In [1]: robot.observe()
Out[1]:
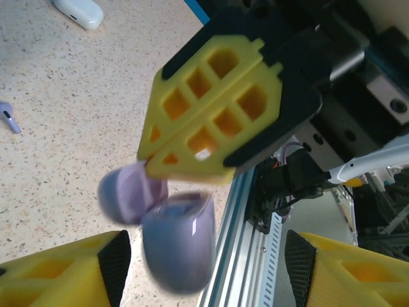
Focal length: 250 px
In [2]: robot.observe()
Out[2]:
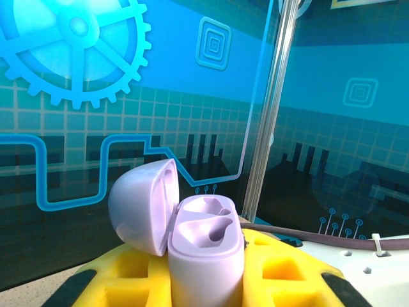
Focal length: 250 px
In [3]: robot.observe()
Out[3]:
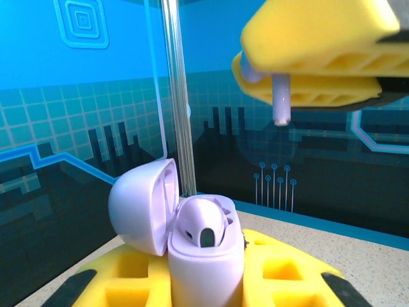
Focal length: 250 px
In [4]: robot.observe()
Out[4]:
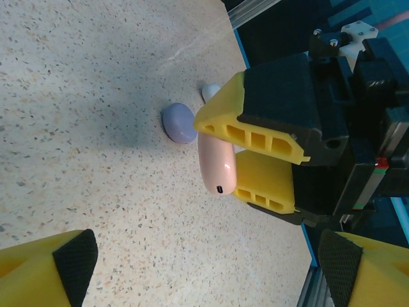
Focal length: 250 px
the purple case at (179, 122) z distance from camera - 27.3 centimeters.
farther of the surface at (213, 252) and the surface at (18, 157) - The surface at (213, 252).
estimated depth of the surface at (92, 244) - 9.6 centimeters.
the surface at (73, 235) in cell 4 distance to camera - 8.7 centimeters.
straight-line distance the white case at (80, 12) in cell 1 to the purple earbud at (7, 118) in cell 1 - 17.9 centimeters.
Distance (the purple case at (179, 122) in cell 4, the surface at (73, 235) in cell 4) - 19.7 centimeters.
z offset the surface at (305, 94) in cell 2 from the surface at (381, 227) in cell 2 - 13.3 centimeters.
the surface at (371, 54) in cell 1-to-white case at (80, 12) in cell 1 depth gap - 24.0 centimeters.
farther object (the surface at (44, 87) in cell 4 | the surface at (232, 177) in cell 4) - The surface at (44, 87) in cell 4.
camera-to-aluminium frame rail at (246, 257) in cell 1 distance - 43.2 centimeters.
